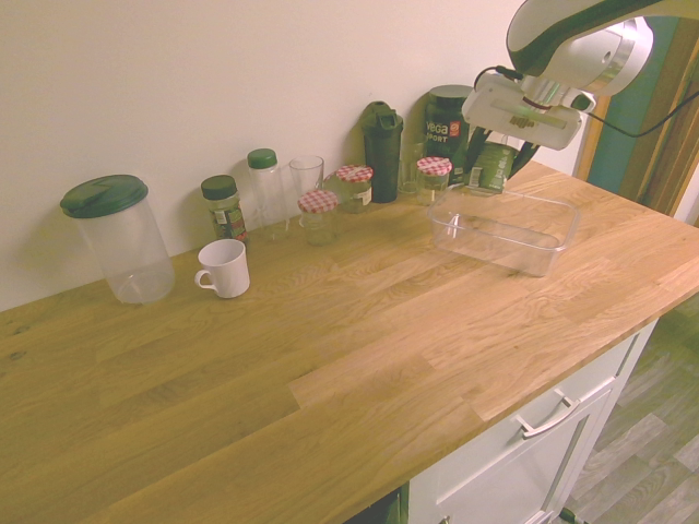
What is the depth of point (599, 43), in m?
0.512
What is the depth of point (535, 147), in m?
0.756
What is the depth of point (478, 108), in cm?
69.8
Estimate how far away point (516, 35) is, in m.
0.534
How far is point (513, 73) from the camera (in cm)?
66.8
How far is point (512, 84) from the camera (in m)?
0.677
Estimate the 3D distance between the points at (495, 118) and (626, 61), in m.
0.209
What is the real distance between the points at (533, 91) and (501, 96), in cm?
4.7
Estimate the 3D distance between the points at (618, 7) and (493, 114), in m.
0.290
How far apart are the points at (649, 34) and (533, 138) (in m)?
0.228
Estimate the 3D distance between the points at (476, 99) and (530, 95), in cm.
8.1
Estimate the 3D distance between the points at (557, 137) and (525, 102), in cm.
9.8
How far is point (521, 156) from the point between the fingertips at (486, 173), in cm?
6.8
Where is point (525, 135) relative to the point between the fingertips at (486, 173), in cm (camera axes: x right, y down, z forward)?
4.2, -4.7, -8.0
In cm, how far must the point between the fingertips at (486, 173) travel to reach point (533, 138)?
10.5
